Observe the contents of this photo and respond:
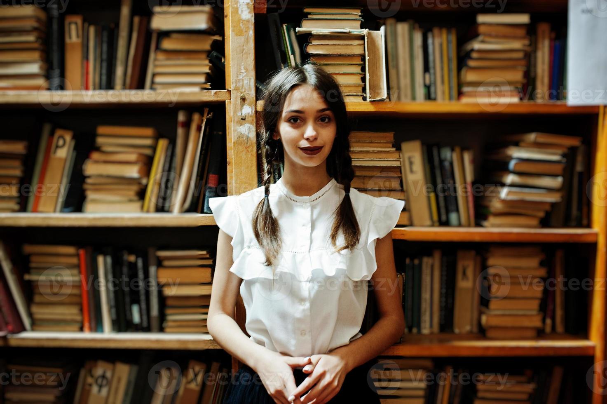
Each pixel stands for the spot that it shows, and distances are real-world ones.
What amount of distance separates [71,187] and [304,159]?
0.86 metres

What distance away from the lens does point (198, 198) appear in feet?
4.34

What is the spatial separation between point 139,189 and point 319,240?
682 mm

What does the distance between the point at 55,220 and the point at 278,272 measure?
2.58ft

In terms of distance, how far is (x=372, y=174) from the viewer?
1.27m

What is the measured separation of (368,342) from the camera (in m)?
1.07

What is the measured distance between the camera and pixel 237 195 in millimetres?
1216

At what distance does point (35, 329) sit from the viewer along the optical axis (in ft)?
4.49

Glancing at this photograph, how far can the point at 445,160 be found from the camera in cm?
133

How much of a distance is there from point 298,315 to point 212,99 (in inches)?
27.7

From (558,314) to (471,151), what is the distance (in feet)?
2.10

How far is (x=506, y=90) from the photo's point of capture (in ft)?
4.25

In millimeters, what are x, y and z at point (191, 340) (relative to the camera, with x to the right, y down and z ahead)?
(-367, 455, 1288)

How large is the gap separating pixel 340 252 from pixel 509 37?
92 cm

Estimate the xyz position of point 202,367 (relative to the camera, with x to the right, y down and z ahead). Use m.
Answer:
(-0.36, 0.58, 1.38)

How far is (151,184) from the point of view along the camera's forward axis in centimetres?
134

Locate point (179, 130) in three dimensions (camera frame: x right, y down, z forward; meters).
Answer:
(-0.42, -0.24, 1.33)

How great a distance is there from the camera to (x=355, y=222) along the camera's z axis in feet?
3.57
